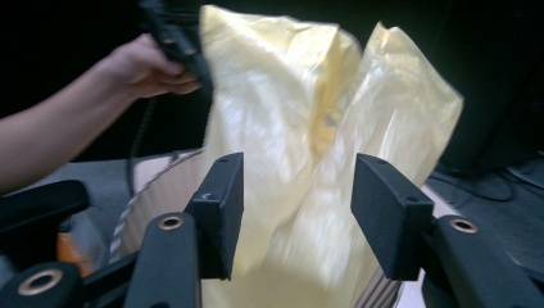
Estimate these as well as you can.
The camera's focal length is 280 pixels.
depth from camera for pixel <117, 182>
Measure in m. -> about 1.524 metres
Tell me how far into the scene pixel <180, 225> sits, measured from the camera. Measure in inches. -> about 2.6 inches
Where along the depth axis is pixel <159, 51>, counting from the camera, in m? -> about 0.282 metres
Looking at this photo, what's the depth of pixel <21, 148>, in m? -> about 0.363 metres
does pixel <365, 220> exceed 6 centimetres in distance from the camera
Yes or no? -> yes
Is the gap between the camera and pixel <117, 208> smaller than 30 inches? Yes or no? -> no
